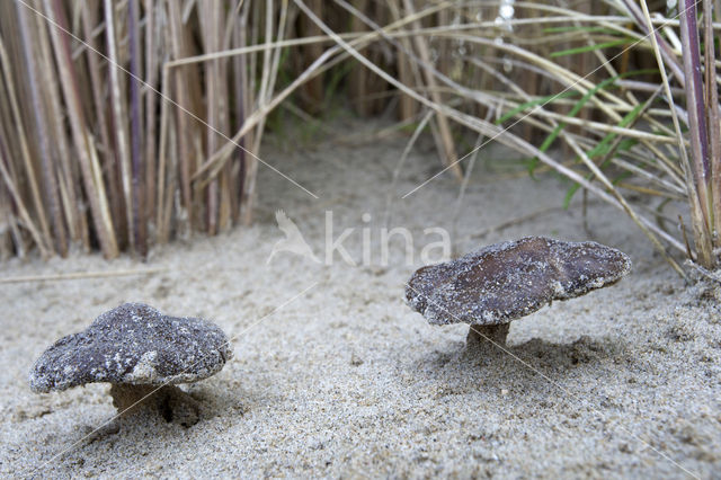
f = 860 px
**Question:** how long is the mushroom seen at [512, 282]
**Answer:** about 2.1 inches

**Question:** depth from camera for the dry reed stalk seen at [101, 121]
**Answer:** about 12.3 inches

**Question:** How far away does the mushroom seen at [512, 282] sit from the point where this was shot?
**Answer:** about 8.0 inches

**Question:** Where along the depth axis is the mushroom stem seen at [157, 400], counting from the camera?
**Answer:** about 8.6 inches

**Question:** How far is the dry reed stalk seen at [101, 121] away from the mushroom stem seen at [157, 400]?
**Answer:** about 5.2 inches

